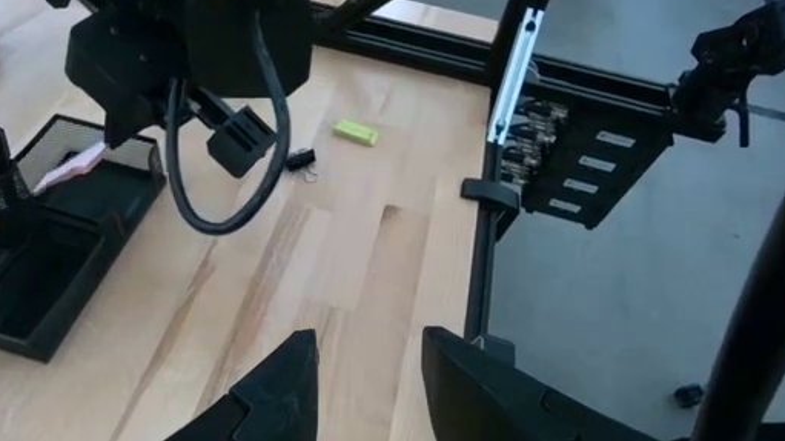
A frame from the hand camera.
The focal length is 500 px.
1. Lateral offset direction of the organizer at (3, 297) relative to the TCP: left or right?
Left.
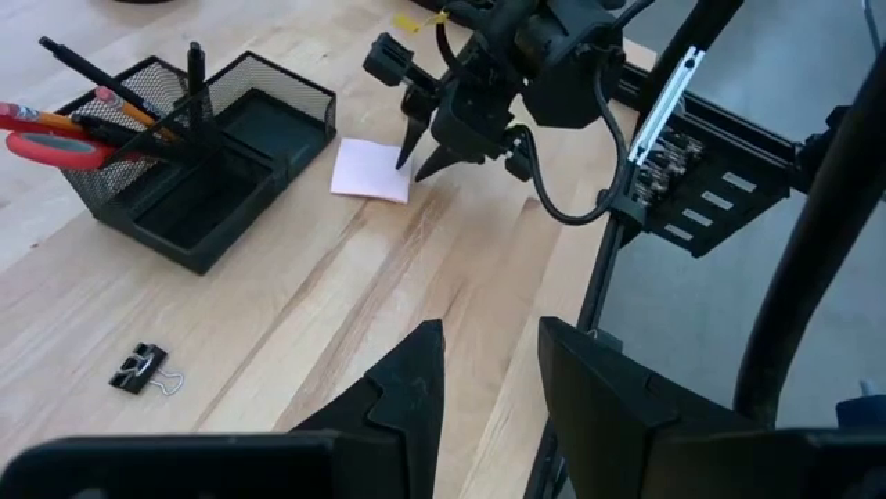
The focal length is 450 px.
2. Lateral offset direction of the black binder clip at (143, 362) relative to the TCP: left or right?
Left.
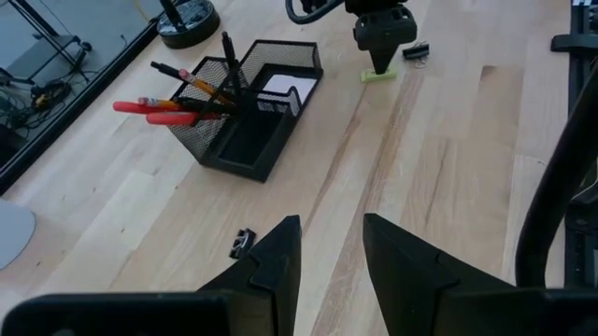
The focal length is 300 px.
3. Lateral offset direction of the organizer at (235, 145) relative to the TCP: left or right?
Left.
